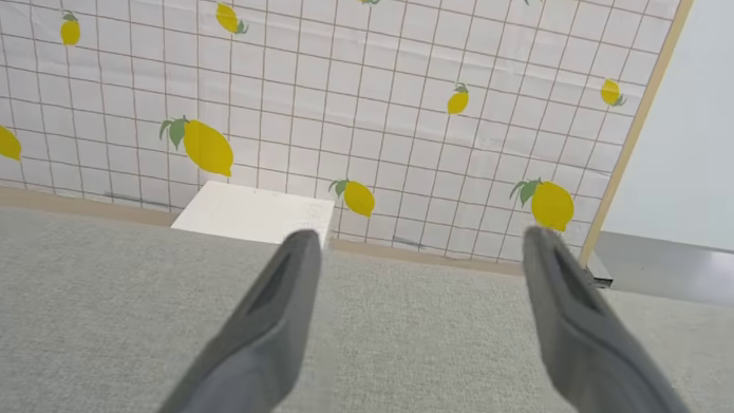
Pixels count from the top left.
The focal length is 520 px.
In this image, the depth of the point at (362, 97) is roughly 81.3cm.
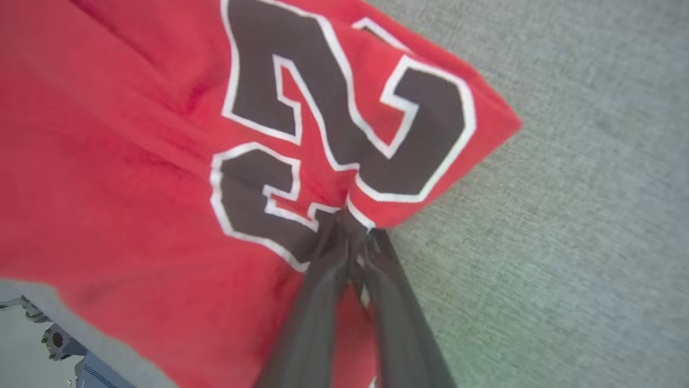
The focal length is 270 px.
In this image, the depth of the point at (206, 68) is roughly 9.7cm.
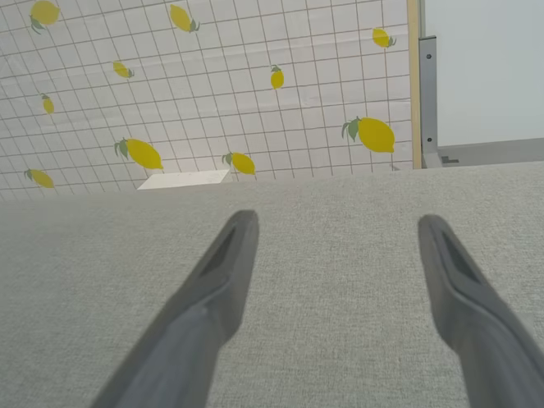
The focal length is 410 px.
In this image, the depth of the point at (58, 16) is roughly 93.5cm.
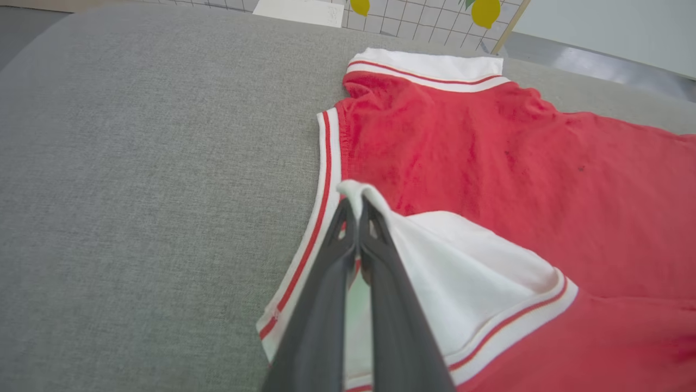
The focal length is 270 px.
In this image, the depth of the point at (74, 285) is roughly 13.8cm.
